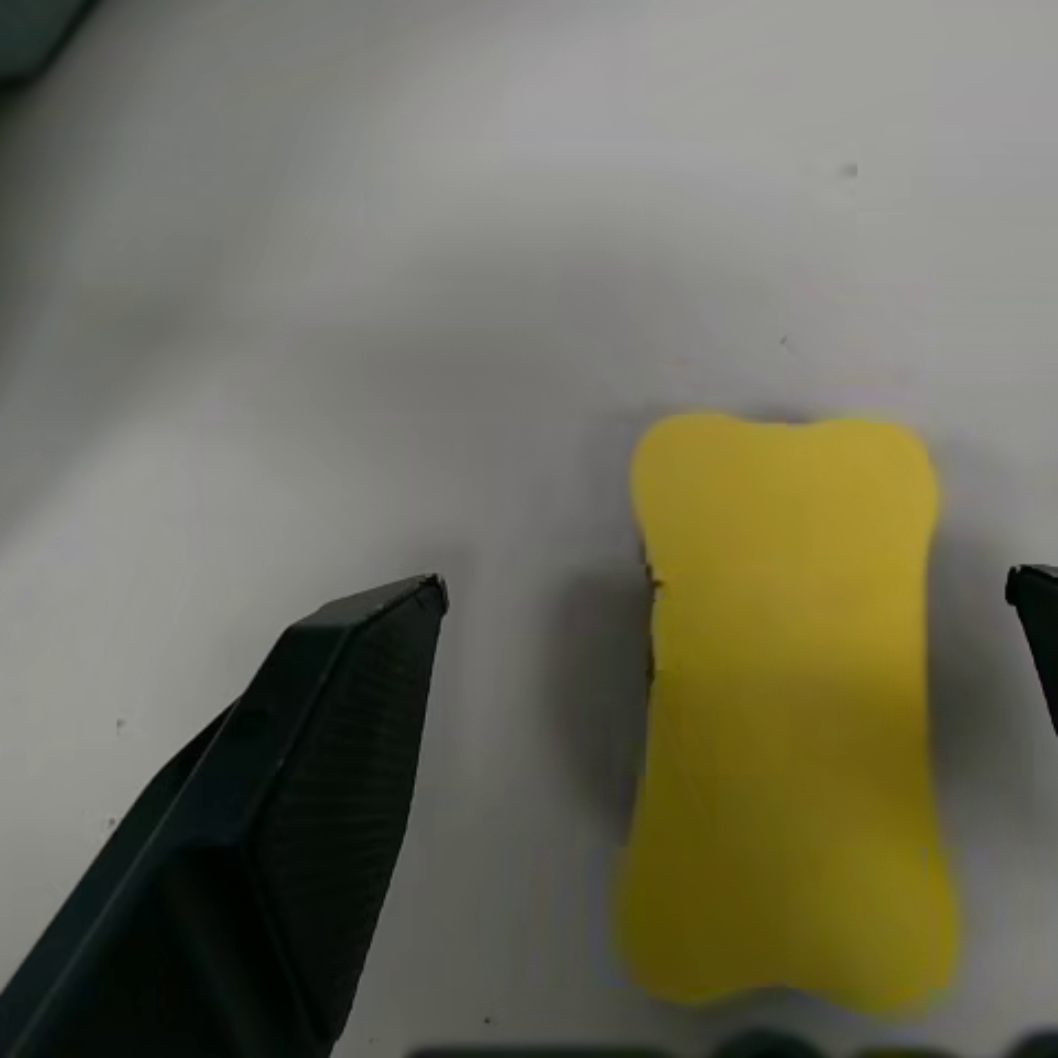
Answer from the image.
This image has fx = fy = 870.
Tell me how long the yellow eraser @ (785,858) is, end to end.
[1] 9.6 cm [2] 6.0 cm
[2] 6.0 cm
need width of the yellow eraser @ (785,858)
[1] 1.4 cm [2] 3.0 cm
[2] 3.0 cm
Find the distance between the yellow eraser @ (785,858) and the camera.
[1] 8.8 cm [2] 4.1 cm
[1] 8.8 cm
